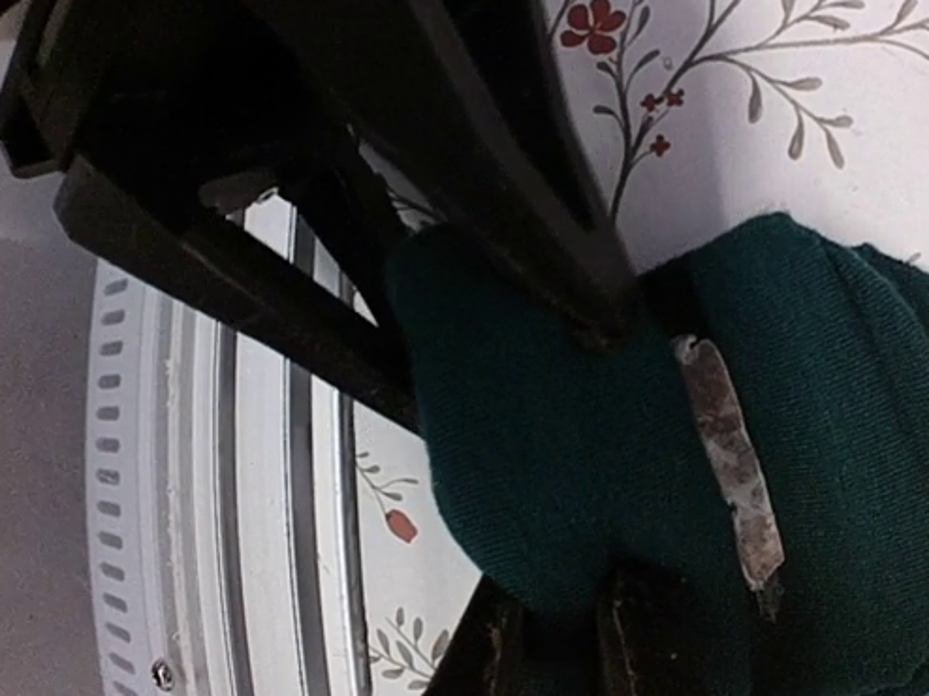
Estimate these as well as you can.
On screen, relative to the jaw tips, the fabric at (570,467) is higher.
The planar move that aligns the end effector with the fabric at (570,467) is 1 millimetre right and 26 millimetres up.
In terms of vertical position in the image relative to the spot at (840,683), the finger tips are further up.
